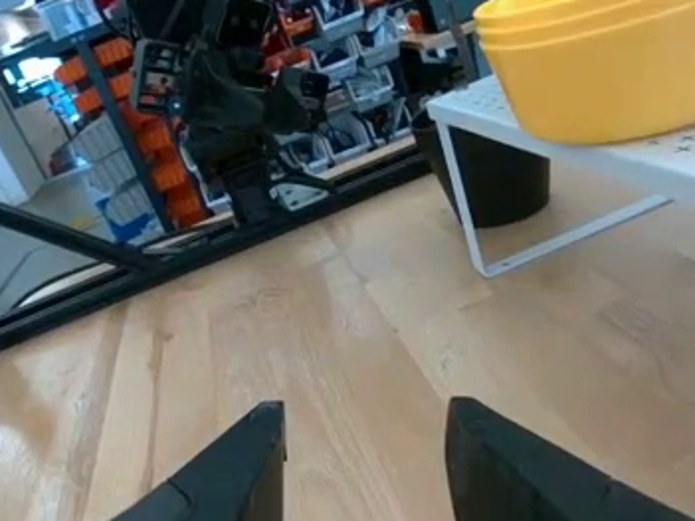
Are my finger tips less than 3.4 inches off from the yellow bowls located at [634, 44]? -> No
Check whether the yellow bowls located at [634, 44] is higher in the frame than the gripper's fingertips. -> Yes
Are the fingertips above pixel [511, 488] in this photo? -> Yes
